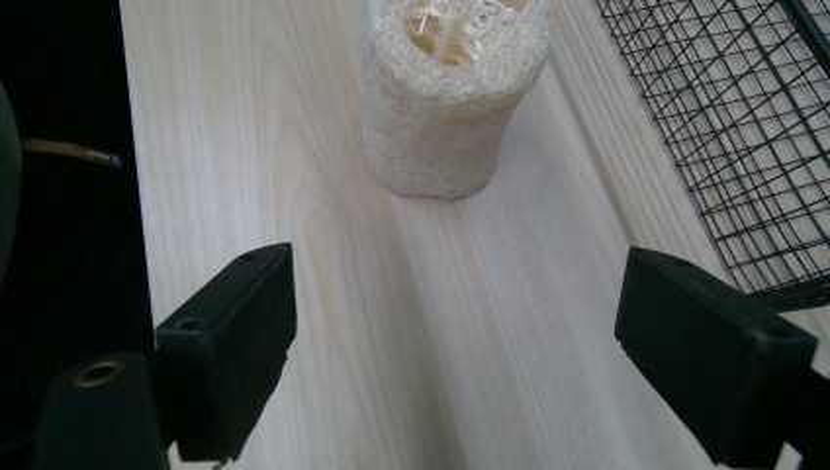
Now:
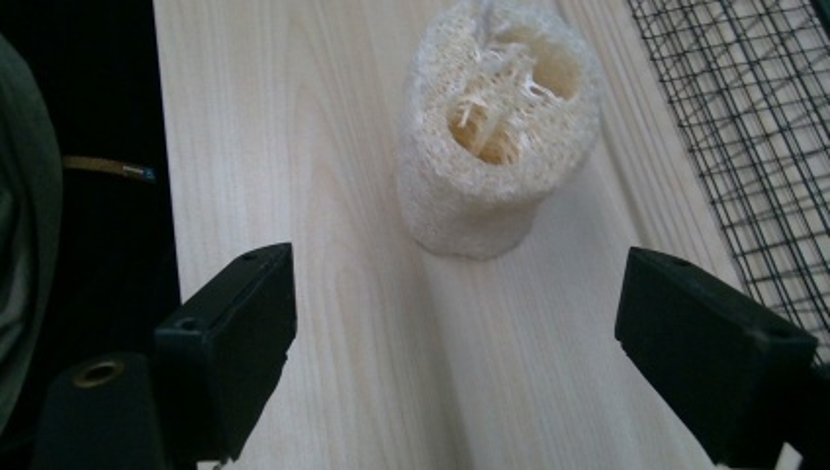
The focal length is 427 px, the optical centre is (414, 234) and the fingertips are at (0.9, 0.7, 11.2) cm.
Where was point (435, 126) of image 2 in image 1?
[393, 30]
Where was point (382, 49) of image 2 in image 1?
[346, 10]
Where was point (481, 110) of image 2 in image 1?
[437, 20]
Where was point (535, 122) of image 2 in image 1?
[489, 31]
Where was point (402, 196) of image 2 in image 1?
[368, 136]
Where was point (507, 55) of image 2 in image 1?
out of view
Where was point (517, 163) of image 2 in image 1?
[473, 65]
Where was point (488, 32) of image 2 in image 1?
out of view
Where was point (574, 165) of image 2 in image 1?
[528, 70]
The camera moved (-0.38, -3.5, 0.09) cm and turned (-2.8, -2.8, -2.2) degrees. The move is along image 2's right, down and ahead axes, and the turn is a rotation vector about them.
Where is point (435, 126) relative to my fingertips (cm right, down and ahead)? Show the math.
Match in image 1: (393, 30)
Lens distortion: small
Corrected for the turn = (393, 30) rotated by (2.8, 2.8, 2.2) degrees = (422, 4)
Shift in y = 4 - 126 = -122 px
Pixels from centre = 4 - 234 = -230 px
Depth = (focal length * move down - pixels from centre * move ahead) / shift = (427 * (-3.5) - (-230) * 0.09) / (-122) = (-1494.5 - (-20.7)) / (-122) = -1473.8 / (-122) = 12.1 cm
Right of the camera = (x - centre x) * depth / focal length = (435 - 414) * 12.1 / 427 = 0.6 cm
Down from the camera = (y - centre y) * depth / focal length = (126 - 234) * 12.1 / 427 = -3.1 cm
Offset = (right, down, depth) - fingertips = (0.6, -3.1, 12.1) - (0.9, 0.7, 11.2) = (-0.3, -3.8, 0.9) cm
Between the fingers? no
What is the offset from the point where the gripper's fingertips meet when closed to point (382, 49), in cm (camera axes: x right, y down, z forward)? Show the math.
Match in image 1: (346, 10)
Lens distortion: small
Corrected for the turn = (346, 10) rotated by (2.8, 2.8, 2.2) degrees = (375, -18)
Shift in y = -18 - 49 = -67 px
Pixels from centre = -18 - 234 = -252 px
Depth = (focal length * move down - pixels from centre * move ahead) / shift = (427 * (-3.5) - (-252) * 0.09) / (-67) = (-1494.5 - (-22.68)) / (-67) = -1471.82 / (-67) = 22.0 cm
Right of the camera = (x - centre x) * depth / focal length = (382 - 414) * 22.0 / 427 = -1.6 cm
Down from the camera = (y - centre y) * depth / focal length = (49 - 234) * 22.0 / 427 = -9.5 cm
Offset = (right, down, depth) - fingertips = (-1.6, -9.5, 22.0) - (0.9, 0.7, 11.2) = (-2.5, -10.2, 10.8) cm
Between the fingers? no
